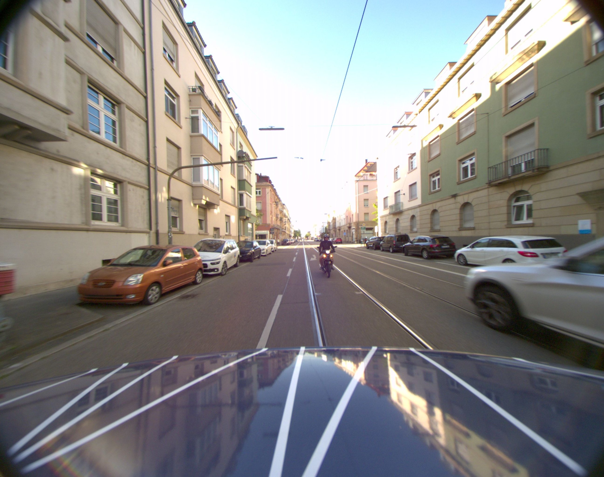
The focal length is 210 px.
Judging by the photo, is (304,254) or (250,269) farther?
(304,254)

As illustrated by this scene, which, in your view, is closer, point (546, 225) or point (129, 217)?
point (129, 217)

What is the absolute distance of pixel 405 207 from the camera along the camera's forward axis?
25.8 m

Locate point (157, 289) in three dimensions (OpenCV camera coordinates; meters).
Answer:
(-3.90, 1.31, 5.69)

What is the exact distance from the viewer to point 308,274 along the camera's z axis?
33.1 ft

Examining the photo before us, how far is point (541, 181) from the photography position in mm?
10995

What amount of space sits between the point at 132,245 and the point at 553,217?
20.0 metres

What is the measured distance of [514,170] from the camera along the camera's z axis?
13220mm

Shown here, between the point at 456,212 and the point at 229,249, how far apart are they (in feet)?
57.3

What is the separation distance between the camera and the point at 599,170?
880 centimetres

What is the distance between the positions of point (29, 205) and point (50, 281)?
2252 mm

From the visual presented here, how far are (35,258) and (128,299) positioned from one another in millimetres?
3764

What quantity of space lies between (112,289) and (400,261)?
14.8 meters

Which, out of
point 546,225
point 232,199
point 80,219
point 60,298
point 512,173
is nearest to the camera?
point 60,298

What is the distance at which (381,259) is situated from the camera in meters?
16.0

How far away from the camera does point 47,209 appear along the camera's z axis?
6.29 m

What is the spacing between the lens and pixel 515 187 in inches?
487

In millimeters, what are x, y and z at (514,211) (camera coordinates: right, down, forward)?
(12865, -1801, 12920)

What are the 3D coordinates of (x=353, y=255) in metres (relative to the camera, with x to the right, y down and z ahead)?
(4.64, 1.36, 19.64)

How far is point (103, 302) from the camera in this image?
4777 millimetres

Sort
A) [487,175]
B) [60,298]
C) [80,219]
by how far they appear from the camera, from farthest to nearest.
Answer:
[487,175], [80,219], [60,298]

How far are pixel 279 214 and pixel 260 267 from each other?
48.6 meters

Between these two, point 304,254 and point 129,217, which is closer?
point 129,217
